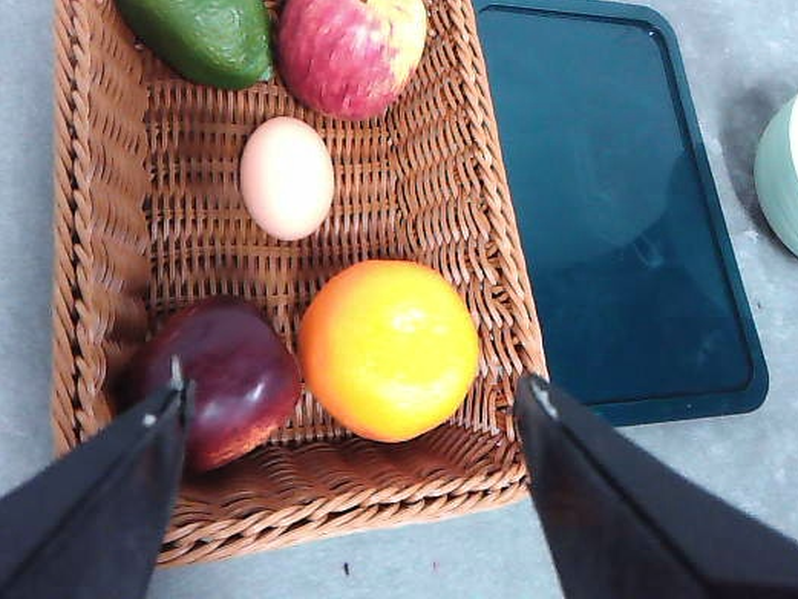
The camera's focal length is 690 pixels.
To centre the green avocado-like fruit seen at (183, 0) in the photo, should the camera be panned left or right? left
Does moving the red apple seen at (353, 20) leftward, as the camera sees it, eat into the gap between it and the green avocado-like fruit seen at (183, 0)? yes
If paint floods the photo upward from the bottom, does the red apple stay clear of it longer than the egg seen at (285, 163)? yes
